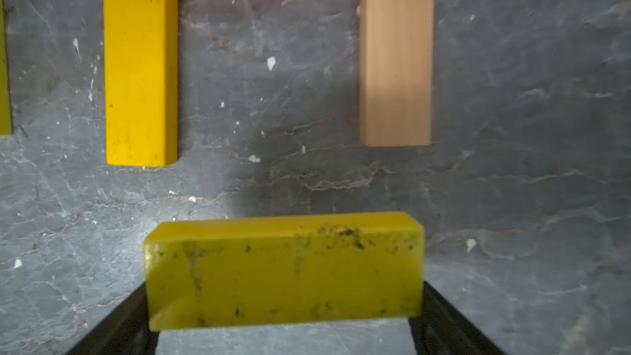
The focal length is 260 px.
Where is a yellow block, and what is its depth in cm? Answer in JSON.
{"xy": [254, 271], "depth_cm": 7.4}
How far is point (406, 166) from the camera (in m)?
0.14
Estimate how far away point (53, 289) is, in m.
0.15
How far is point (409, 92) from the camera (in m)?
0.12
